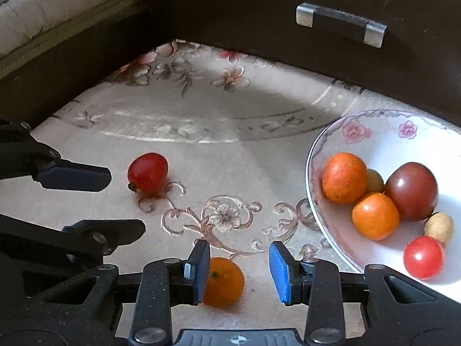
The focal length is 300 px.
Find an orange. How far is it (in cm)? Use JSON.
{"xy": [345, 171], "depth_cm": 19.0}
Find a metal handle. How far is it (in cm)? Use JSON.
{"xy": [314, 16], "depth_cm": 26.2}
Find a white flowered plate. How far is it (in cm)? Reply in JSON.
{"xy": [388, 139], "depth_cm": 25.2}
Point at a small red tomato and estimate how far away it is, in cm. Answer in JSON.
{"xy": [424, 254], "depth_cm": 16.0}
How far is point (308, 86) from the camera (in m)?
0.32
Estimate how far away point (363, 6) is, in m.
0.24
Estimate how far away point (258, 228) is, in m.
0.22
